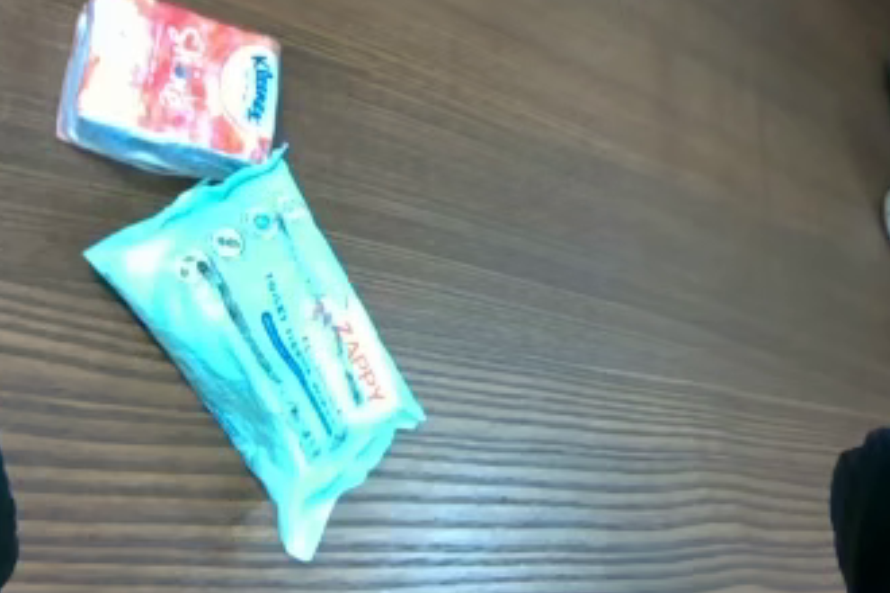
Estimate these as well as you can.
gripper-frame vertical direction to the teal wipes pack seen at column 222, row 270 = down
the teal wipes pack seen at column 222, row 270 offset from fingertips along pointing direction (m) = 0.176
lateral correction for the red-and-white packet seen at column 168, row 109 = left
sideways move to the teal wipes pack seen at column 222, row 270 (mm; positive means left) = 71
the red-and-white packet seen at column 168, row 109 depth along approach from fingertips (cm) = 20.8
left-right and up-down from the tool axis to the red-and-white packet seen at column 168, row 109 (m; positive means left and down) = [0.092, 0.043]
